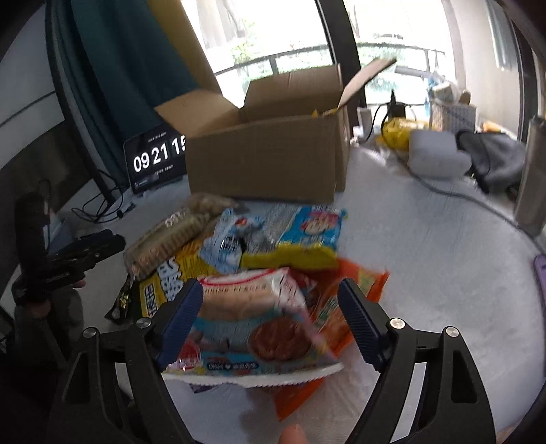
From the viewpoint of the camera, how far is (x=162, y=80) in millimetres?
414

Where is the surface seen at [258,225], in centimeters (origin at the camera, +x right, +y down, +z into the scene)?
(-1.3, 0.3, 23.3)

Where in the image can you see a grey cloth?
(495, 161)

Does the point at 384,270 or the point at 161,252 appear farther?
the point at 161,252

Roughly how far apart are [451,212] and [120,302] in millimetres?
478

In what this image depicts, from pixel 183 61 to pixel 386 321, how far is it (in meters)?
0.605

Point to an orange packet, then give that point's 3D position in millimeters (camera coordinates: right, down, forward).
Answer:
(334, 316), at (50, 73, 147)

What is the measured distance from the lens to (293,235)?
0.683 feet

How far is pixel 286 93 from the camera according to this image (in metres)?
0.449

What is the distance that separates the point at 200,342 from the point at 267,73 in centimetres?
205.9

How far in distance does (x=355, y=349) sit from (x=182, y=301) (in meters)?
0.147

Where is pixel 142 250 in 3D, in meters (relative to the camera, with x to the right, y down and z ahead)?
(-0.158, 0.033, 0.225)

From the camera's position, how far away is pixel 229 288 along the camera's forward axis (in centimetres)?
13.7

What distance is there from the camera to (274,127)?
268mm

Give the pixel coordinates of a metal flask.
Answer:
(532, 178)

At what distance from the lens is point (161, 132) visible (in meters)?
0.501

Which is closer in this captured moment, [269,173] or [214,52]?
[269,173]

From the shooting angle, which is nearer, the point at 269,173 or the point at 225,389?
the point at 225,389

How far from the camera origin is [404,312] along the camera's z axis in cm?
15.4

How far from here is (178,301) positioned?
0.285 ft

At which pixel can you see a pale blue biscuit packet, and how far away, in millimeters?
(253, 328), 118 millimeters
